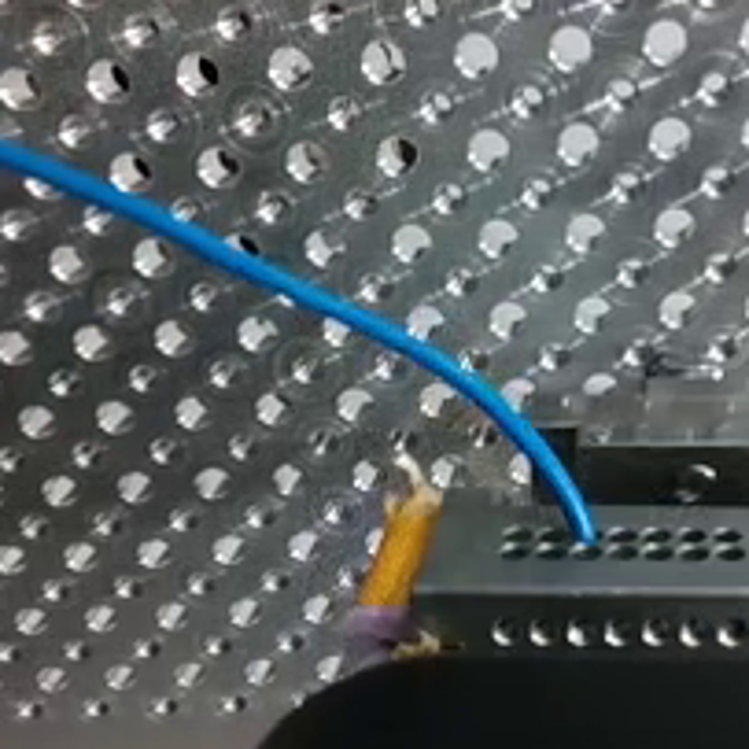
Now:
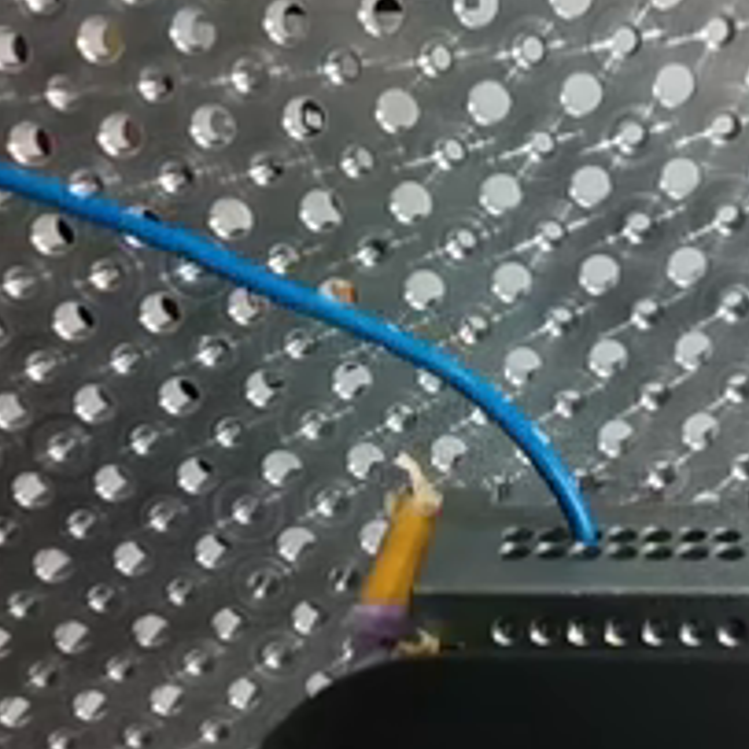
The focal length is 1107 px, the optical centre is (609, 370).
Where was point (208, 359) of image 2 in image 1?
[268, 216]
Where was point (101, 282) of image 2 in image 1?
[157, 134]
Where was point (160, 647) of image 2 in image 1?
[222, 500]
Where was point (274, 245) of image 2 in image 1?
[334, 100]
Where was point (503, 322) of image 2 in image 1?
[568, 187]
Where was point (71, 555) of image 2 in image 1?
[134, 408]
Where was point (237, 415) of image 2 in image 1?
[297, 274]
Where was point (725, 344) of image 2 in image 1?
out of view
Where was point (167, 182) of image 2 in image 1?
[223, 30]
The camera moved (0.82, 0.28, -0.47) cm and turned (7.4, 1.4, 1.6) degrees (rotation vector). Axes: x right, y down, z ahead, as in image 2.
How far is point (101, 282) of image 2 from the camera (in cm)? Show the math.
In image 1: (157, 134)
Lens distortion: small
Corrected for the turn = (157, 134) rotated by (-7.4, -1.4, -1.6) degrees = (129, 291)
Disparity in x = 129 - 101 = 28 px
Pixels from centre = 129 - 609 = -480 px
Depth = (focal length * move right - pixels from centre * move ahead) / disparity = (1107 * 0.82 - (-480) * (-0.47)) / 28 = (907.74 - 225.6) / 28 = 682.14 / 28 = 24.4 cm
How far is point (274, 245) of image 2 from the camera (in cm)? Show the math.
In image 1: (334, 100)
Lens distortion: small
Corrected for the turn = (334, 100) rotated by (-7.4, -1.4, -1.6) degrees = (306, 254)
Disparity in x = 306 - 274 = 32 px
Pixels from centre = 306 - 609 = -303 px
Depth = (focal length * move right - pixels from centre * move ahead) / disparity = (1107 * 0.82 - (-303) * (-0.47)) / 32 = (907.74 - 142.41) / 32 = 765.33 / 32 = 23.9 cm
